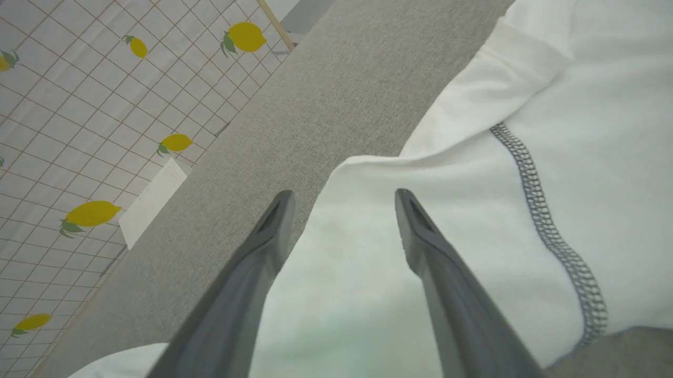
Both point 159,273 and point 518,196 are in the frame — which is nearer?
point 518,196

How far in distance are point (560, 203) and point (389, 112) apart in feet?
0.356

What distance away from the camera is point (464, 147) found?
5.71 inches

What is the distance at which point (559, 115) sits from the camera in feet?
0.438

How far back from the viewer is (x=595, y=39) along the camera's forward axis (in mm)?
141

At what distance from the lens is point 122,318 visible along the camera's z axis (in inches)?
8.39

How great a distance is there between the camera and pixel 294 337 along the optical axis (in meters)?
0.138

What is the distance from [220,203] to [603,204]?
242 millimetres

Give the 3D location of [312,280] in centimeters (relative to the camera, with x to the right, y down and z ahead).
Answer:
(-1.3, 5.8, 15.0)

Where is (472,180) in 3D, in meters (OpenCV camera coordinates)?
(0.073, 0.000, 0.136)

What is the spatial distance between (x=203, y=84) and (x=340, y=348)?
2.375 feet

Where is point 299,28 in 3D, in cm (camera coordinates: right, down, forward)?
(-13.5, -58.8, 99.8)

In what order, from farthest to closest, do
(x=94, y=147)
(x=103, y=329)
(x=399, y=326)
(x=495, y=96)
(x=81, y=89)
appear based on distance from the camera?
(x=94, y=147) > (x=81, y=89) > (x=103, y=329) > (x=495, y=96) > (x=399, y=326)

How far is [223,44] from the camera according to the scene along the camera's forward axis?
2.162ft

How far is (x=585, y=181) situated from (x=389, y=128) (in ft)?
0.347

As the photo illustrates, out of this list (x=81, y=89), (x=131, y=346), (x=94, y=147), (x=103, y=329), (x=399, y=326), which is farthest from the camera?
(x=94, y=147)

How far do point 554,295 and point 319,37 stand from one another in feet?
0.895

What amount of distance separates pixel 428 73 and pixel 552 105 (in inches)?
3.01

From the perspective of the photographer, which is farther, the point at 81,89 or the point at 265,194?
the point at 81,89

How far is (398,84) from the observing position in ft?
0.615

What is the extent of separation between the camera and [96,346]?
0.701ft

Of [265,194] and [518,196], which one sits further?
[265,194]

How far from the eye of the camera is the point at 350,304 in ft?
0.441
